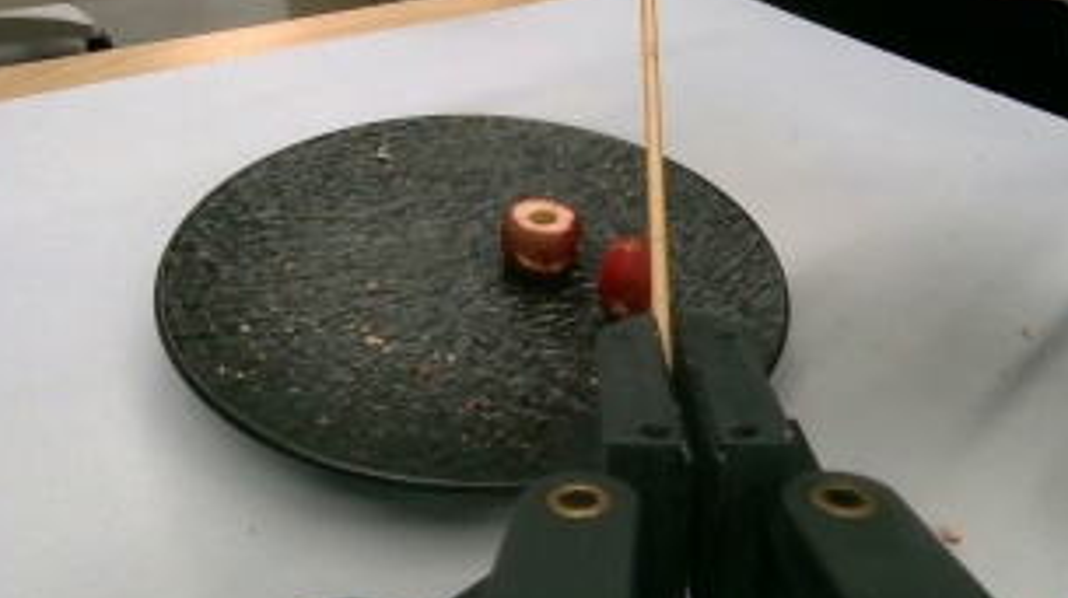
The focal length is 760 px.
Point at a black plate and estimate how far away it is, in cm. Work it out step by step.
Position in the image: (358, 337)
Endpoints: (163, 264), (604, 319)
Span in pixels = sqrt((604 - 163)^2 + (319 - 264)^2) = 444 px
Real span ≈ 14.2 cm
Distance = focal length * real span / span in pixels = 760 * 14.2 / 444 = 24.3 cm
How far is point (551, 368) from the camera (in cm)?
24.2
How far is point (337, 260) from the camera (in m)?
0.27
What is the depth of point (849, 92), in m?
0.47
